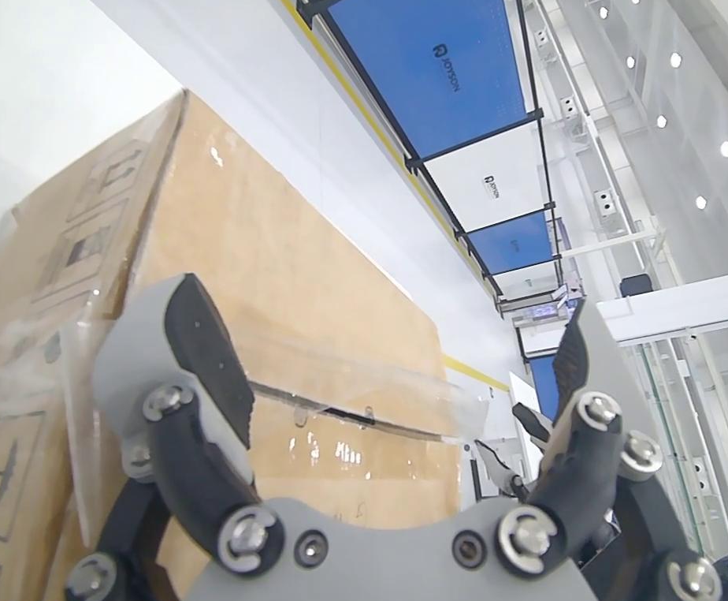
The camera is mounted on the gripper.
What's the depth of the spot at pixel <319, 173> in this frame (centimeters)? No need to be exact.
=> Approx. 186cm
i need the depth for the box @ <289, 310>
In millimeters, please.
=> Approx. 193mm
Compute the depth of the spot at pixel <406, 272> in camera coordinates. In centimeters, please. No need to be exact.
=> Approx. 266cm
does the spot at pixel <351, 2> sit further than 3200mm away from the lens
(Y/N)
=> N
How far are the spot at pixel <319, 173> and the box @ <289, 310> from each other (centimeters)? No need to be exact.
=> Approx. 179cm
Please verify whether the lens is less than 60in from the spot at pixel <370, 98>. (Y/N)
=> N
